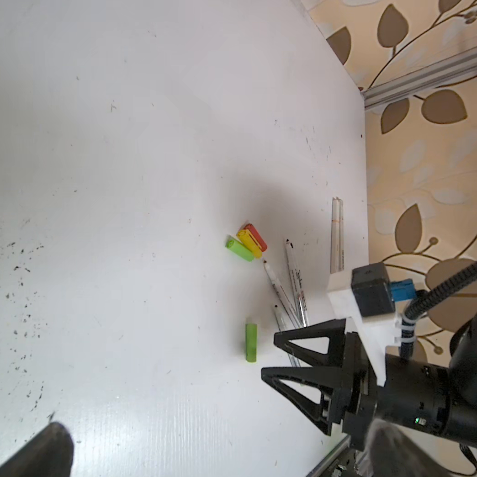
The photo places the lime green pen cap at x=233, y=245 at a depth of 33.3 cm.
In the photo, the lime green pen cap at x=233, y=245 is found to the right of the gripper.
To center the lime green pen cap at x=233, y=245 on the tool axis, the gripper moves 1.6 cm to the right and 4.2 cm down.
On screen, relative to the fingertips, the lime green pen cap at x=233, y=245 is higher.
